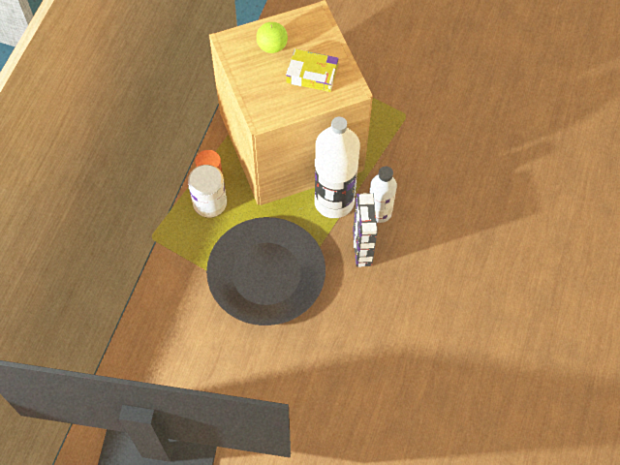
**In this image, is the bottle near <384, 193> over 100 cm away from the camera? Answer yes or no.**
yes

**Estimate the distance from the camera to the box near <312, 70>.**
192 cm

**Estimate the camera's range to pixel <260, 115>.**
190 cm

